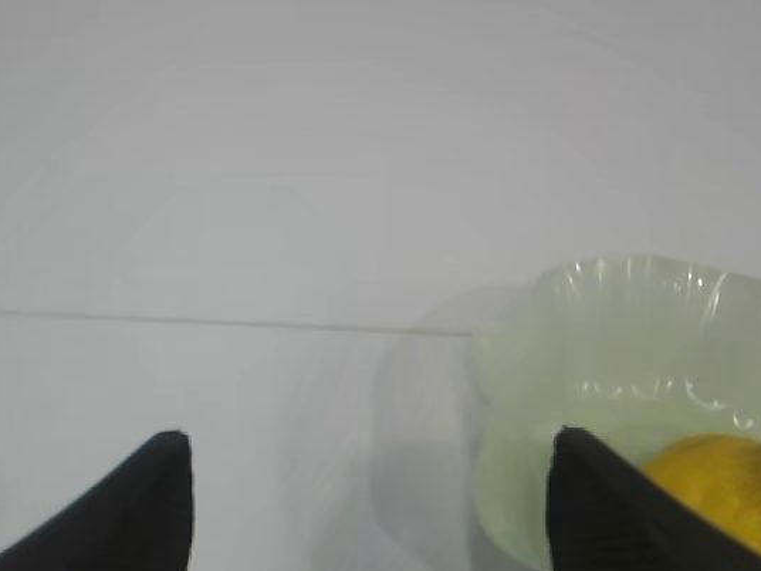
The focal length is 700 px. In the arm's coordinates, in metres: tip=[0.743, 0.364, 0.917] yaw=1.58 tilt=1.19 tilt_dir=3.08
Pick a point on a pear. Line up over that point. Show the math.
Pear: at (740, 487)
Spot straight below the gripper: below the picture
Offset right in the picture: about 0.143 m
Offset up in the picture: about 0.063 m
Picture right, in the arm's axes = (cos(yaw), sin(yaw)) = (cos(1.58), sin(1.58)) = (-0.009, 1.000)
Picture up, in the arm's axes = (-sin(yaw), cos(yaw)) = (-1.000, -0.009)
Move = offset right * picture right + offset up * picture up = 0.143 * (-0.009, 1.000) + 0.063 * (-1.000, -0.009) = (-0.064, 0.142) m
Goal = tip + move = (0.743, 0.364) + (-0.064, 0.142) = (0.679, 0.506) m
Length of the move = sqrt((-0.064)^2 + 0.142^2) = 0.156 m
Already lined up (within 0.02 m)? 0.156 >= 0.02, so no
